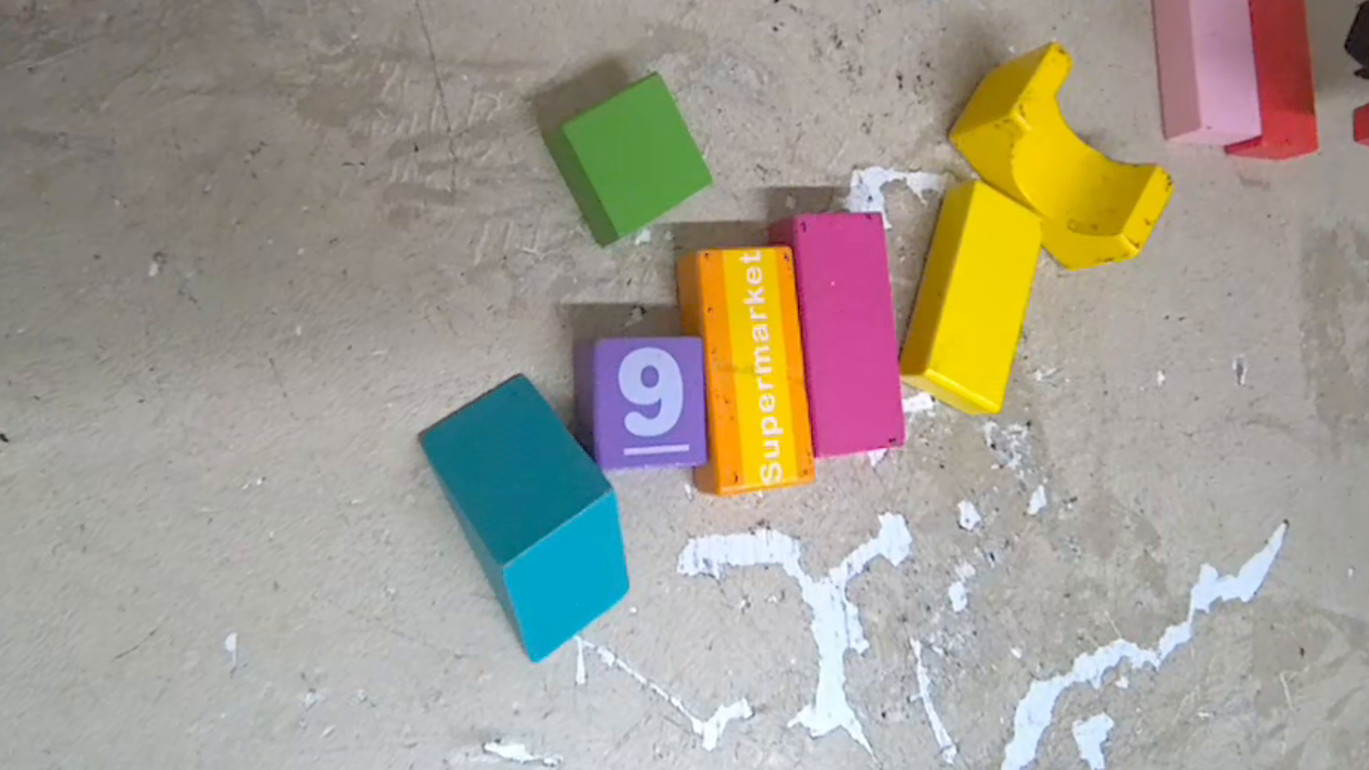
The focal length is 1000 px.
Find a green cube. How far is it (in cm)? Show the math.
Pixel: (625, 152)
Edges: (571, 191), (687, 129)
Size in the image = √((687 − 571)² + (191 − 129)²) = 132 px
True size ≈ 3.3 cm
Distance = focal length × true size ÷ size in the image = 1000 × 3.3 ÷ 132 = 25.0 cm
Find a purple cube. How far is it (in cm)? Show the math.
Pixel: (644, 380)
Edges: (580, 406), (704, 400)
Size in the image = √((704 − 580)² + (406 − 400)²) = 124 px
True size ≈ 3.1 cm
Distance = focal length × true size ÷ size in the image = 1000 × 3.1 ÷ 124 = 25.0 cm
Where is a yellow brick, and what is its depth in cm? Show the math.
Pixel: (991, 238)
Edges: (945, 401), (1001, 194)
Size in the image = √((1001 − 945)² + (401 − 194)²) = 214 px
True size ≈ 6.0 cm
Distance = focal length × true size ÷ size in the image = 1000 × 6.0 ÷ 214 = 28.0 cm
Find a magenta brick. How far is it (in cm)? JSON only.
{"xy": [832, 245], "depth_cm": 26.8}
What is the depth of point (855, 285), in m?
0.269
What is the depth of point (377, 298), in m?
0.234
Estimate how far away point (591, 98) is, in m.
0.260
